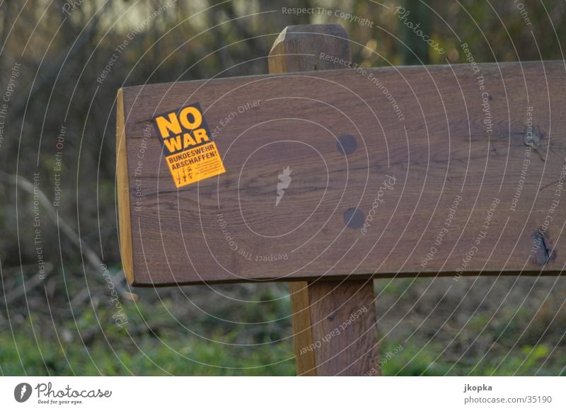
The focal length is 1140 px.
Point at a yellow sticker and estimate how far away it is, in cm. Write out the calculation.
Location: (188, 145)
Endpoints: (173, 110), (202, 179)
Apparent size = √((202 - 173)² + (179 - 110)²) = 75 px
True size ≈ 10.0 cm
Distance = focal length × true size / apparent size = 1140 × 10.0 / 75 = 152.0 cm
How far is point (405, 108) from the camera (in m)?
1.56
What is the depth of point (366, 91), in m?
1.56
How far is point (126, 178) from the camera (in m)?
1.51
